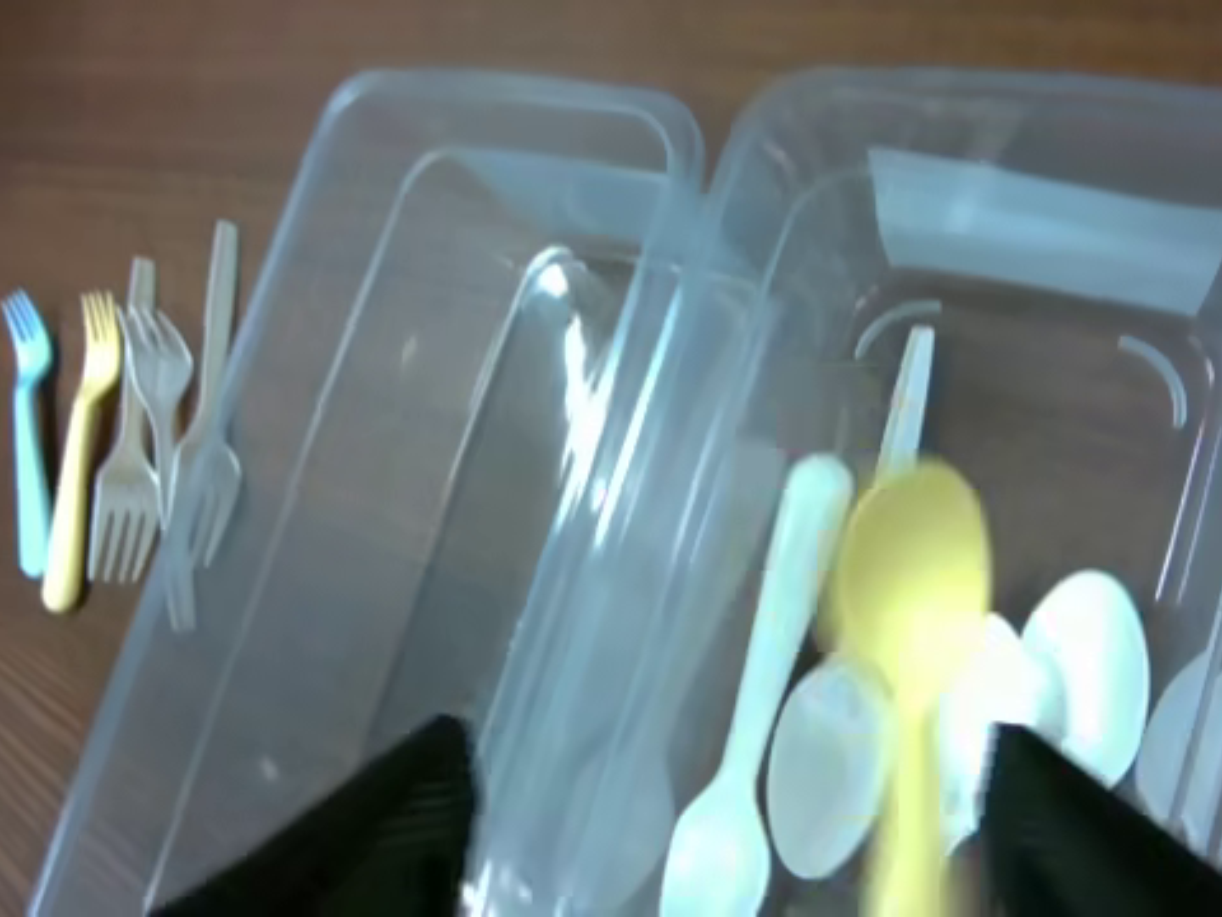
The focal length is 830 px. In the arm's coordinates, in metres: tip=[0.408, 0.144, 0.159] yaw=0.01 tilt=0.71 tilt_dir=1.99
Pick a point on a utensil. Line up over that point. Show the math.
Utensil: pixel (59, 589)
Spot straight below the gripper: (906, 686)
Offset right in the picture ≈ -0.401 m
Offset up in the picture ≈ 0.034 m
Picture right, in the arm's axes = (cos(yaw), sin(yaw)) = (cos(0.01), sin(0.01)) = (1.000, 0.010)
Picture up, in the arm's axes = (-sin(yaw), cos(yaw)) = (-0.010, 1.000)
Move = offset right × picture right + offset up × picture up = -0.401 × (1.000, 0.010) + 0.034 × (-0.010, 1.000) = (-0.401, 0.030) m
New position = tip + move = (0.408, 0.144) + (-0.401, 0.030) = (0.007, 0.174) m
Length of the move = √((-0.401)² + 0.030²) = 0.402 m
Lined up already (within 0.02 m)? 0.402 ≥ 0.02, so no
